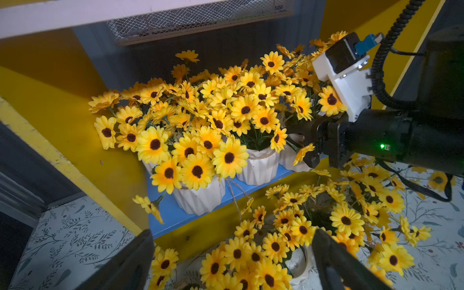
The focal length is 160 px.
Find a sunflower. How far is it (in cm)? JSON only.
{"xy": [104, 124], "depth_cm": 20.2}
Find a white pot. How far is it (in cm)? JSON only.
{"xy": [260, 171], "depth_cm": 26.7}
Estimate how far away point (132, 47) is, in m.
0.393
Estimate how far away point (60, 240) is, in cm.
40.6
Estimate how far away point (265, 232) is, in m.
0.301
